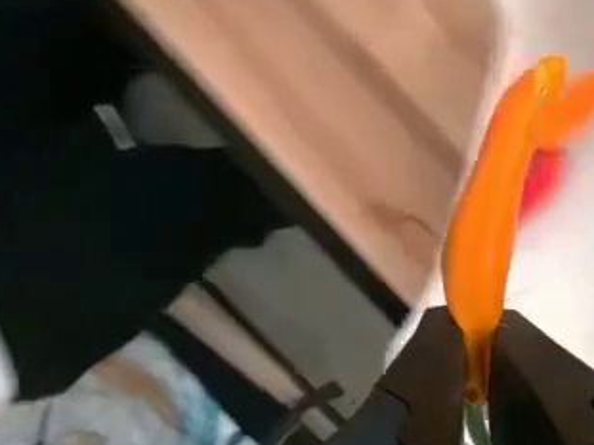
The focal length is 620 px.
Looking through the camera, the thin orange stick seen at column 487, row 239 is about 94 mm away.
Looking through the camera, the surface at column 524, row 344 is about 83 mm away.
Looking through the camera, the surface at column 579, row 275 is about 258 mm away.
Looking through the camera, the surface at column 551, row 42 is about 221 mm away.
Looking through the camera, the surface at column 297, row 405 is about 1877 mm away.
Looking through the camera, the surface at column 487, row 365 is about 87 mm away.
